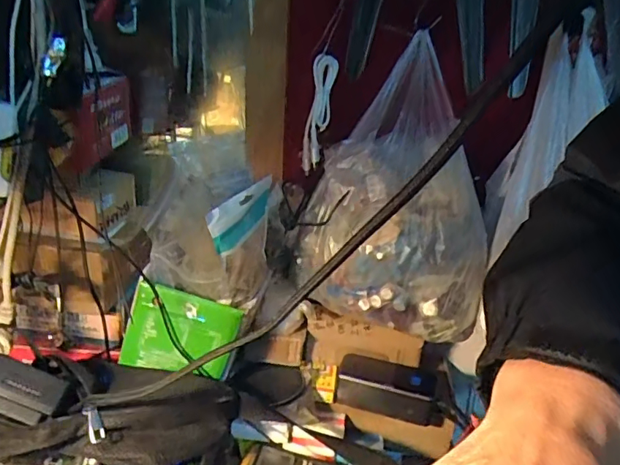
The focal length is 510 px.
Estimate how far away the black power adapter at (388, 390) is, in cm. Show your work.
Endpoints: (336, 386), (441, 410)
Physical span ≈ 14.6 cm
Span in the image = √((441 − 336)² + (410 − 386)²) = 108 px
Depth = focal length × physical span ÷ span in the image = 510 × 14.6 ÷ 108 = 68.9 cm
